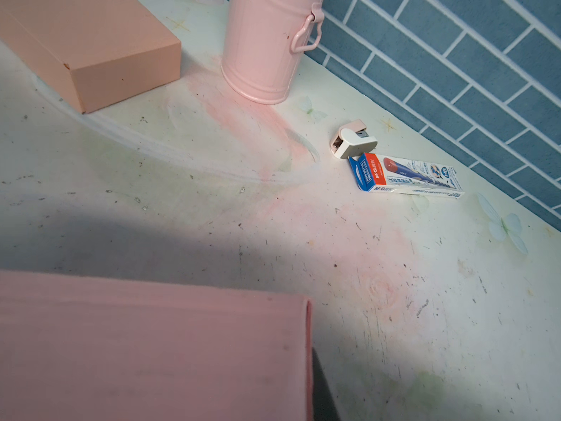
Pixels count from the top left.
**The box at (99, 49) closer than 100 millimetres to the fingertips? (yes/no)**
No.

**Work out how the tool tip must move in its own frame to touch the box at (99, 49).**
156 millimetres left; 118 millimetres up; 176 millimetres forward.

